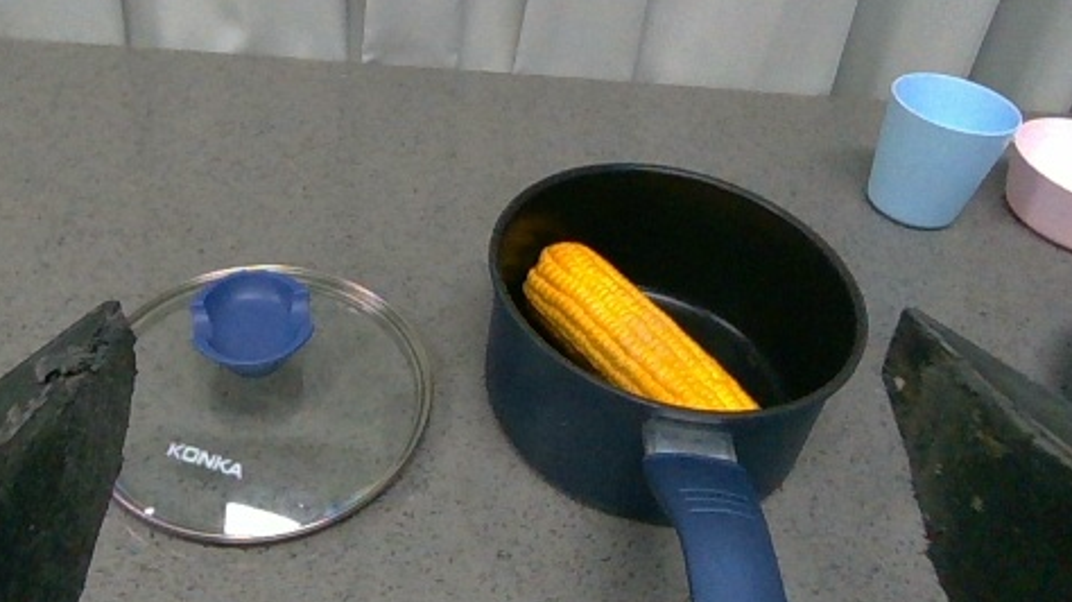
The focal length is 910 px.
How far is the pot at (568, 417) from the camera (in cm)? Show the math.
True span ≈ 13.5 cm
Edges: (491, 400), (800, 450)
Span in pixels = sqrt((800 - 491)^2 + (450 - 400)^2) = 313 px
Depth = focal length * true span / span in pixels = 910 * 13.5 / 313 = 39.2 cm
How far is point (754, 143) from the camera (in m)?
0.676
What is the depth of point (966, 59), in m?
0.725
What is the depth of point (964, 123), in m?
0.599
